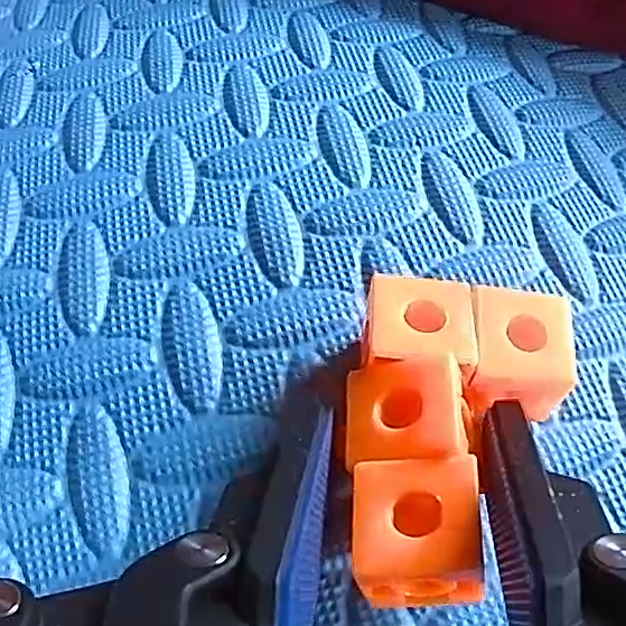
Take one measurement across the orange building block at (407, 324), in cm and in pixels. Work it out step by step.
Actual size: about 1.9 cm
Edges: (366, 320), (473, 331)
Apparent size = sqrt((473 - 366)^2 + (331 - 320)^2) = 108 px
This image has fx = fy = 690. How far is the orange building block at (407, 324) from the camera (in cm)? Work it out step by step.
Depth = focal length * actual size / apparent size = 690 * 1.9 / 108 = 12.1 cm
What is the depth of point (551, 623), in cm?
7.1
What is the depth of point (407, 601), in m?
0.103
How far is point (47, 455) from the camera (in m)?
0.118
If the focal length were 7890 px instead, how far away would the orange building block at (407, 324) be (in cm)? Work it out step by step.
Depth = focal length * actual size / apparent size = 7890 * 1.9 / 108 = 138.8 cm
